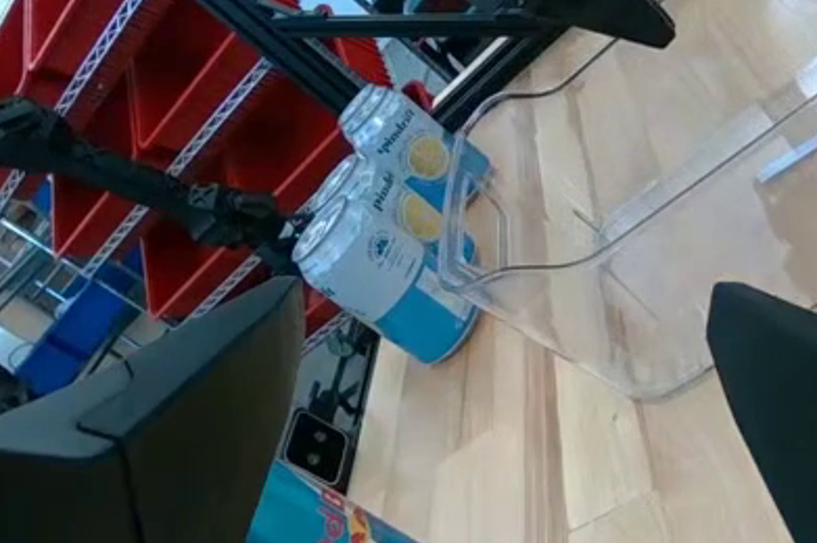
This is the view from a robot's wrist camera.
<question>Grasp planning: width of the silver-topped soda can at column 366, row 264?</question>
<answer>6.3 cm</answer>
